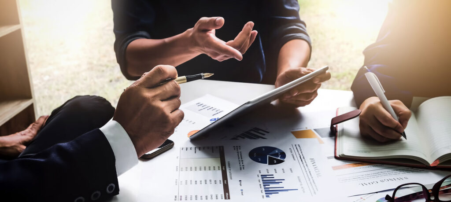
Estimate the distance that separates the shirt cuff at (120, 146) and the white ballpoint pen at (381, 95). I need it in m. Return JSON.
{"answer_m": 0.435}
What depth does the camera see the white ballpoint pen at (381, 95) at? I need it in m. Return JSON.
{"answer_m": 0.791}
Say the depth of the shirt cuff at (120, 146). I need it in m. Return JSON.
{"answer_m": 0.655}
